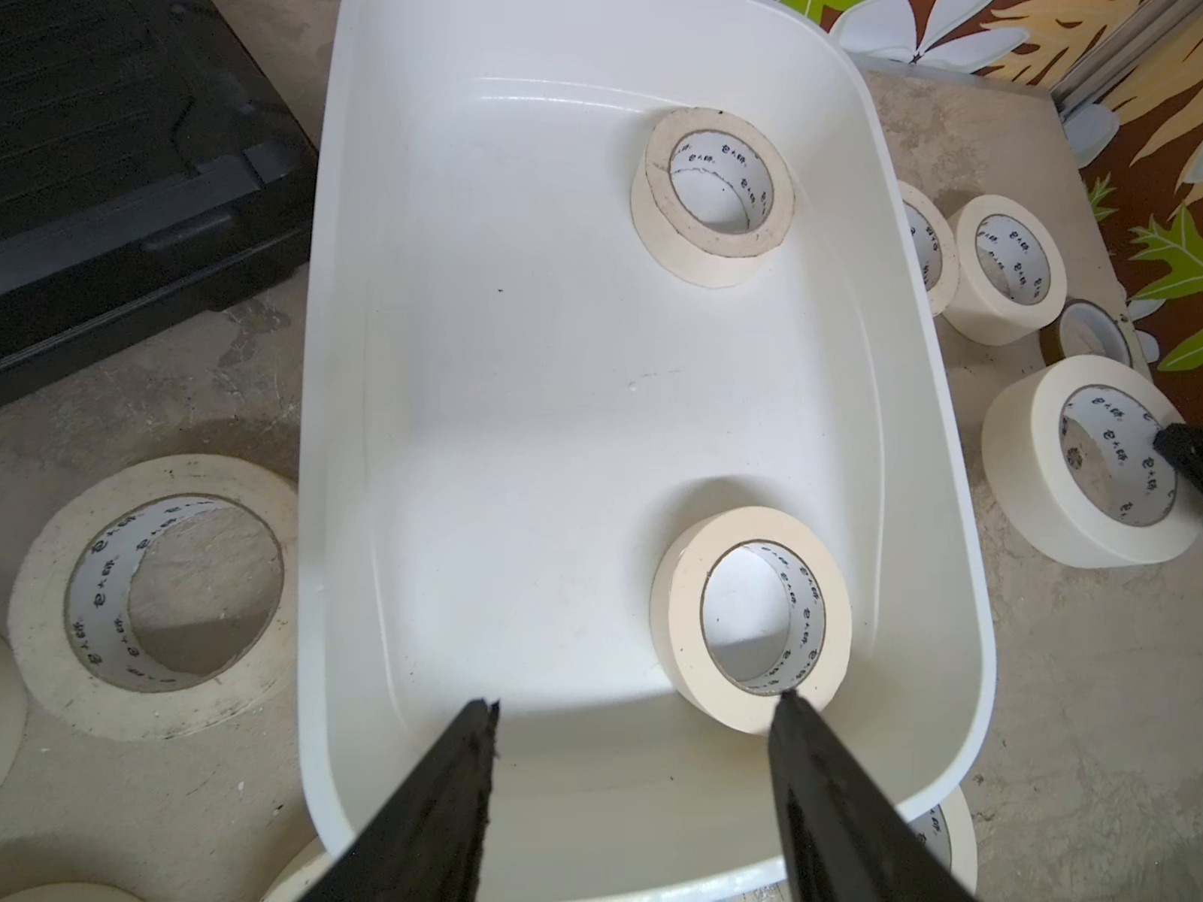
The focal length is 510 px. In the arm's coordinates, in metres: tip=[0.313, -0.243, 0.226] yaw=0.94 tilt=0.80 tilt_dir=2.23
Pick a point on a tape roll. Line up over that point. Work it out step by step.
Tape roll: at (89, 674)
Where the gripper would land: (543, 647)
Offset right in the picture ≈ -0.189 m
Offset up in the picture ≈ -0.004 m
Picture right, in the arm's axes = (cos(yaw), sin(yaw)) = (cos(0.94), sin(0.94)) = (0.590, 0.808)
Picture up, in the arm's axes = (-sin(yaw), cos(yaw)) = (-0.808, 0.590)
Move = offset right · picture right + offset up · picture up = -0.189 · (0.590, 0.808) + (-0.004) · (-0.808, 0.590) = (-0.108, -0.155) m
Target = tip + move = (0.313, -0.243) + (-0.108, -0.155) = (0.205, -0.398) m
Distance to move = √((-0.108)² + (-0.155)²) = 0.189 m
Already lined up (within 0.02 m)? 0.189 ≥ 0.02, so no
